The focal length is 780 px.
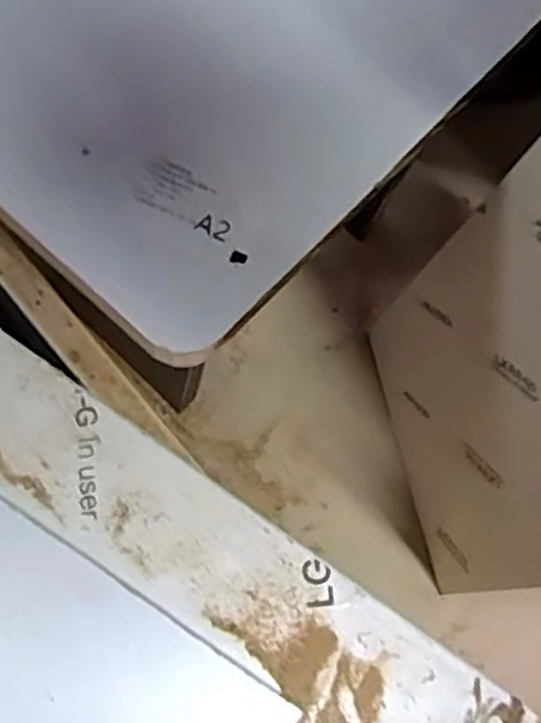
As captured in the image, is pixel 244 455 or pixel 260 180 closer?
pixel 260 180

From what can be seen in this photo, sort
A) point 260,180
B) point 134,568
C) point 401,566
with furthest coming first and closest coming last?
point 401,566 > point 260,180 > point 134,568

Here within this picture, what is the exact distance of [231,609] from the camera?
1.039 ft

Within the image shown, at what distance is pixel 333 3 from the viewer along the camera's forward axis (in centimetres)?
39.0

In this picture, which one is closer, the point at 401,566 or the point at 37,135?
the point at 37,135

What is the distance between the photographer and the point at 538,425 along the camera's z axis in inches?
16.23

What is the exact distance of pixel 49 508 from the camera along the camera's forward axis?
31.7 cm

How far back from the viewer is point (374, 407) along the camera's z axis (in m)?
0.584

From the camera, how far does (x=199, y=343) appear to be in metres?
0.325

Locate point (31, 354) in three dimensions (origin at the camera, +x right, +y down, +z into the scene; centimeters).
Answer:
(-10.5, -0.3, 33.6)

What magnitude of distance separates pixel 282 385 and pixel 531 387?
207 millimetres

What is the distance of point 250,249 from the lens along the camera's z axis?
0.338 m

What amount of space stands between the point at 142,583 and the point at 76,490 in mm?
48

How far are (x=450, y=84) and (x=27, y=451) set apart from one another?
25.3cm

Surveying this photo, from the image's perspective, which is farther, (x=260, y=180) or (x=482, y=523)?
(x=482, y=523)

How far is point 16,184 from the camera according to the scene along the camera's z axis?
331 mm

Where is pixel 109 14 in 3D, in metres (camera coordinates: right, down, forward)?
(-0.076, -0.160, 0.372)

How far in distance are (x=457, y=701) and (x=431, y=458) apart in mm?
220

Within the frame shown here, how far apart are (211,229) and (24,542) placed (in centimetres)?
15.1

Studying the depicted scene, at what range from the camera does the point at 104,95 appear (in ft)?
1.164

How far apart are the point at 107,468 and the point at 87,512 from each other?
0.067 feet

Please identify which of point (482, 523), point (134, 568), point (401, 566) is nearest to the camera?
point (134, 568)

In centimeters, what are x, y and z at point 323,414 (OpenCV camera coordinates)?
(3.7, 4.0, 57.5)
